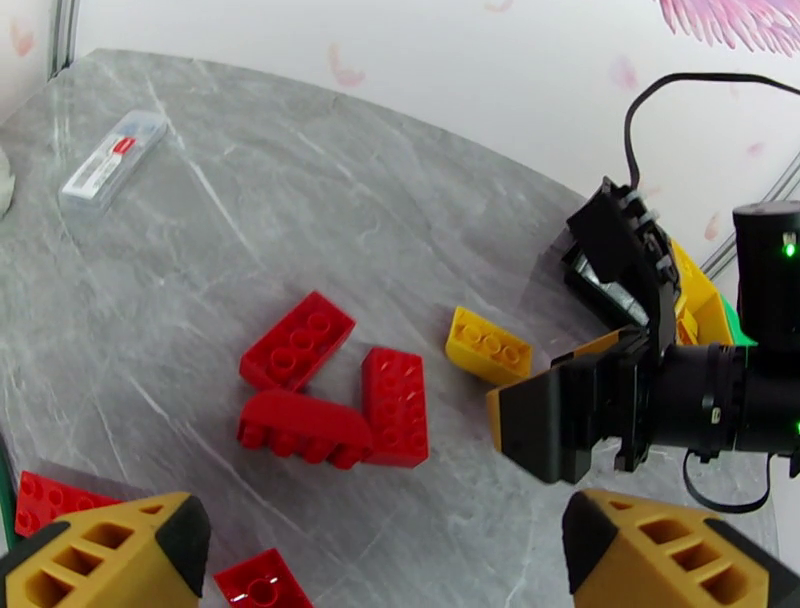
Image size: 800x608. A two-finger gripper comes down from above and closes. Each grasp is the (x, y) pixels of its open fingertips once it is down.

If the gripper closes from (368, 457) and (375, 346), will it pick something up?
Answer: No

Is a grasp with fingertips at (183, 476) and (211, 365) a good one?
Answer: No

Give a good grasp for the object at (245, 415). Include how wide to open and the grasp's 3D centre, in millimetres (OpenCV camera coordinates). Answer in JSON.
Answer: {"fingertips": [[299, 504], [303, 377]], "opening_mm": 70, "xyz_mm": [-44, 62, 202]}

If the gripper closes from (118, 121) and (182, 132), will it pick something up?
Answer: No

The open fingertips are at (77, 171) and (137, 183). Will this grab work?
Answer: Yes

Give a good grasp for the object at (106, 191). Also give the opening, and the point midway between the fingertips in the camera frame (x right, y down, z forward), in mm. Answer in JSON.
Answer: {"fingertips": [[75, 164], [159, 168]], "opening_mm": 78, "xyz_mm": [-212, -115, 256]}

